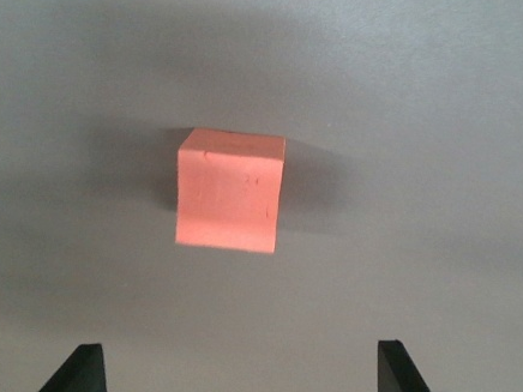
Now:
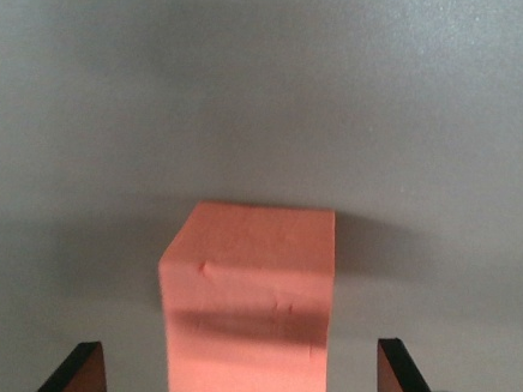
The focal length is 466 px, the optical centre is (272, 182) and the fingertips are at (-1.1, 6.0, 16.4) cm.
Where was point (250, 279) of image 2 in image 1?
[233, 162]
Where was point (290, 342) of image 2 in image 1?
[255, 204]
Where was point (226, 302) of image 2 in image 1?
[218, 177]
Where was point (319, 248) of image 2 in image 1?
[275, 150]
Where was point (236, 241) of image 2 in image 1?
[224, 145]
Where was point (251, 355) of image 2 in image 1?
[230, 214]
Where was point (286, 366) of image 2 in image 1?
[251, 221]
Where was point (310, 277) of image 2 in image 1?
[269, 161]
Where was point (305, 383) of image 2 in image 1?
[262, 233]
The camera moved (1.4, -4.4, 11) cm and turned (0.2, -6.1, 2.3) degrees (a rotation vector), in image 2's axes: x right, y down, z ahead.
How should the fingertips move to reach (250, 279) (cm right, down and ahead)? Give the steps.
In image 1: (233, 162)
Lens distortion: small
With the camera's turn undone = (233, 162) rotated by (-0.2, 6.1, -2.3) degrees = (282, 164)
Shift in y = 164 - 279 = -115 px
Pixels from centre = 164 - 182 = -18 px
Depth = (focal length · move down - pixels from centre · move ahead) / shift = (466 · (-4.4) - (-18) · 11) / (-115) = (-2050.4 - (-198)) / (-115) = -1852.4 / (-115) = 16.1 cm
Right of the camera = (x - centre x) · depth / focal length = (250 - 272) · 16.1 / 466 = -0.8 cm
Down from the camera = (y - centre y) · depth / focal length = (279 - 182) · 16.1 / 466 = 3.4 cm
From the fingertips = (right, down, depth) - fingertips = (-0.8, 3.4, 16.1) - (-1.1, 6.0, 16.4) = (0.3, -2.6, -0.3) cm
Would closing now pinch that exact spot? no
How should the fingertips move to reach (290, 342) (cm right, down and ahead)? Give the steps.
In image 1: (255, 204)
Lens distortion: small
With the camera's turn undone = (255, 204) rotated by (-0.2, 6.1, -2.3) degrees = (306, 205)
Shift in y = 205 - 342 = -137 px
Pixels from centre = 205 - 182 = 23 px
Depth = (focal length · move down - pixels from centre · move ahead) / shift = (466 · (-4.4) - 23 · 11) / (-137) = (-2050.4 - 253) / (-137) = -2303.4 / (-137) = 16.8 cm
Right of the camera = (x - centre x) · depth / focal length = (290 - 272) · 16.8 / 466 = 0.6 cm
Down from the camera = (y - centre y) · depth / focal length = (342 - 182) · 16.8 / 466 = 5.8 cm
From the fingertips = (right, down, depth) - fingertips = (0.6, 5.8, 16.8) - (-1.1, 6.0, 16.4) = (1.7, -0.2, 0.4) cm
Would closing now pinch that exact spot? yes
